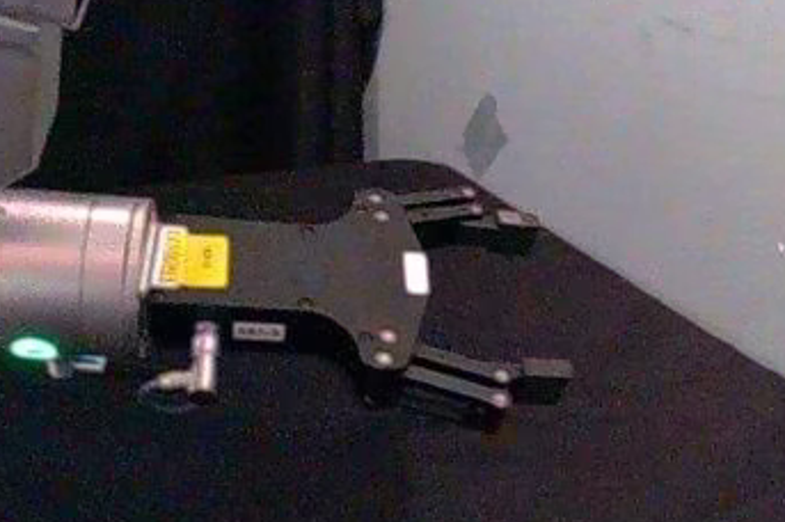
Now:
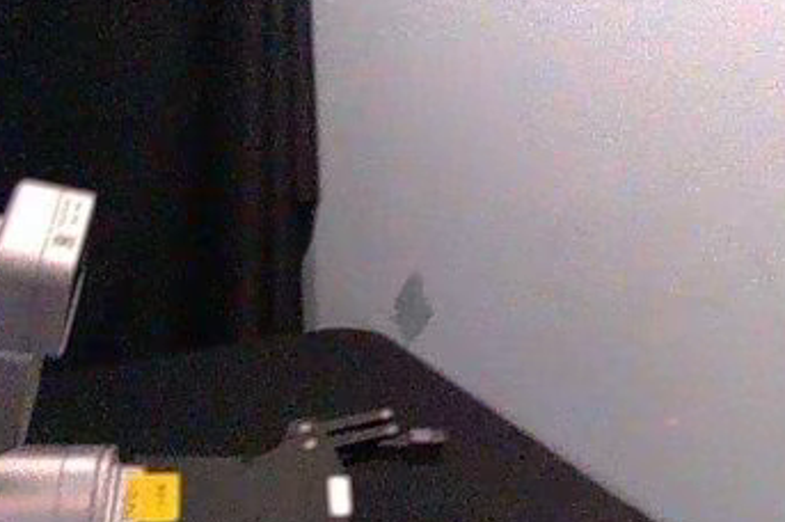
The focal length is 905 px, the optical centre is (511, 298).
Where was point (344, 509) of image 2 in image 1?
[421, 288]
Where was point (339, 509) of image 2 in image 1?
[416, 287]
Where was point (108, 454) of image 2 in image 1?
[144, 208]
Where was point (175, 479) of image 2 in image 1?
[223, 242]
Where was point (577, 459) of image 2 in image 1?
[664, 295]
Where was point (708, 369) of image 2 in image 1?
out of view
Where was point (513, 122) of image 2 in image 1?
out of view
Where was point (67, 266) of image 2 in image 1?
out of view
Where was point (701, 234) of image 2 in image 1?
out of view
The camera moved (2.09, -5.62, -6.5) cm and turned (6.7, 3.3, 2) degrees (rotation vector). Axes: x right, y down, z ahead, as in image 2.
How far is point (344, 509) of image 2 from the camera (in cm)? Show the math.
Match in image 1: (421, 288)
Lens distortion: small
With the camera's turn undone = (421, 288) rotated by (-6.7, -3.3, -2) degrees = (369, 399)
Shift in y = 399 - 509 = -110 px
Pixels from centre = 399 - 298 = 101 px
Depth = (focal length · move down - pixels from centre · move ahead) / shift = (905 · (-5.62) - 101 · (-6.5)) / (-110) = (-5086.1 - (-656.5)) / (-110) = -4429.6 / (-110) = 40.3 cm
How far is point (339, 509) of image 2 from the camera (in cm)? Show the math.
Match in image 1: (416, 287)
Lens distortion: small
With the camera's turn undone = (416, 287) rotated by (-6.7, -3.3, -2) degrees = (364, 398)
Shift in y = 398 - 509 = -111 px
Pixels from centre = 398 - 298 = 100 px
Depth = (focal length · move down - pixels from centre · move ahead) / shift = (905 · (-5.62) - 100 · (-6.5)) / (-111) = (-5086.1 - (-650)) / (-111) = -4436.1 / (-111) = 40.0 cm
